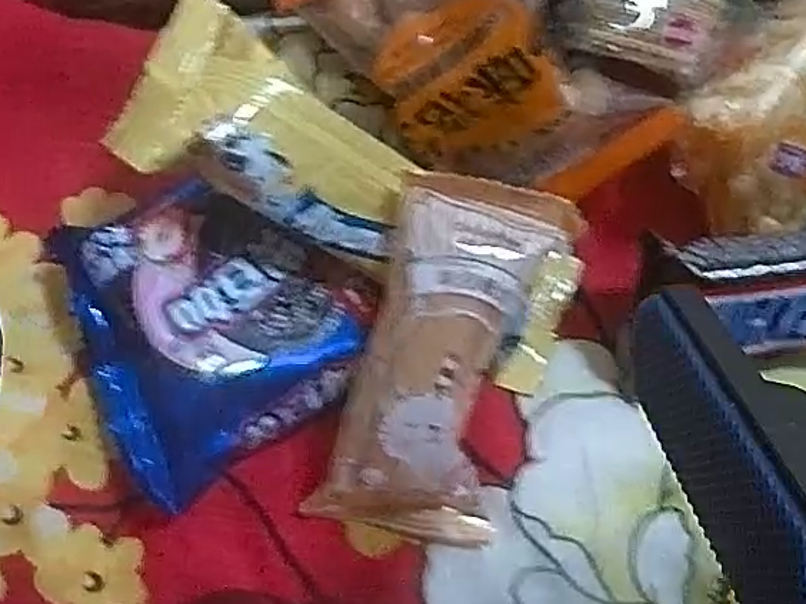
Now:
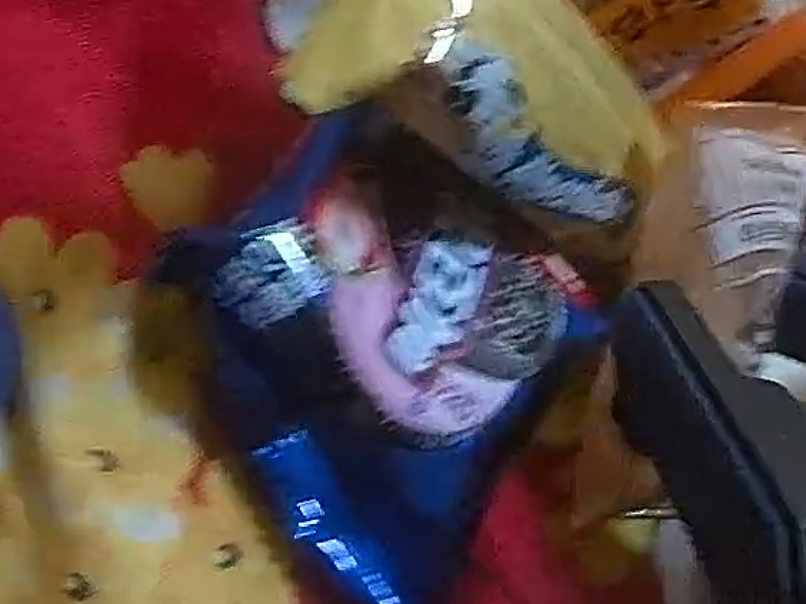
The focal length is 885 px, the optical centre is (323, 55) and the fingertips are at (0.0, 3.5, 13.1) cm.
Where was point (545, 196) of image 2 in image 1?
[335, 236]
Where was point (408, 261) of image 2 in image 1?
[210, 265]
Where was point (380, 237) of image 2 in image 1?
[189, 246]
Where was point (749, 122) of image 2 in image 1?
[475, 194]
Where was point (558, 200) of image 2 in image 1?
[345, 240]
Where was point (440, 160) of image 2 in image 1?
[243, 205]
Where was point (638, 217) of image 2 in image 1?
[400, 255]
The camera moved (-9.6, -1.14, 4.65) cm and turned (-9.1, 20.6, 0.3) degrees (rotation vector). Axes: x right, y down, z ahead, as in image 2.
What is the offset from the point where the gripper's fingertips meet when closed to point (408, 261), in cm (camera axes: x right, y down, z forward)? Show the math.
Same point in image 1: (210, 265)
Lens distortion: small
With the camera's turn undone = (210, 265) rotated by (9.1, -20.6, -0.3) degrees = (-137, 137)
Parallax in x = -137 - 408 = -545 px
Pixels from centre = -137 - 323 = -460 px
Depth = (focal length * move right - pixels from centre * move ahead) / parallax = (885 * (-9.6) - (-460) * 4.65) / (-545) = (-8496 - (-2139)) / (-545) = -6357 / (-545) = 11.7 cm
Right of the camera = (x - centre x) * depth / focal length = (408 - 323) * 11.7 / 885 = 1.1 cm
Down from the camera = (y - centre y) * depth / focal length = (261 - 55) * 11.7 / 885 = 2.7 cm
Offset = (right, down, depth) - fingertips = (1.1, 2.7, 11.7) - (0.0, 3.5, 13.1) = (1.1, -0.8, -1.4) cm
Between the fingers? maybe
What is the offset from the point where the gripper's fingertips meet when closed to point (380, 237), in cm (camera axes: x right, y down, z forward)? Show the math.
Same point in image 1: (189, 246)
Lens distortion: small
With the camera's turn undone = (189, 246) rotated by (9.1, -20.6, -0.3) degrees = (-164, 118)
Parallax in x = -164 - 380 = -544 px
Pixels from centre = -164 - 323 = -487 px
Depth = (focal length * move right - pixels from centre * move ahead) / parallax = (885 * (-9.6) - (-487) * 4.65) / (-544) = (-8496 - (-2264.55)) / (-544) = -6231.45 / (-544) = 11.5 cm
Right of the camera = (x - centre x) * depth / focal length = (380 - 323) * 11.5 / 885 = 0.7 cm
Down from the camera = (y - centre y) * depth / focal length = (237 - 55) * 11.5 / 885 = 2.4 cm
Offset = (right, down, depth) - fingertips = (0.7, 2.4, 11.5) - (0.0, 3.5, 13.1) = (0.7, -1.1, -1.6) cm
Between the fingers? maybe
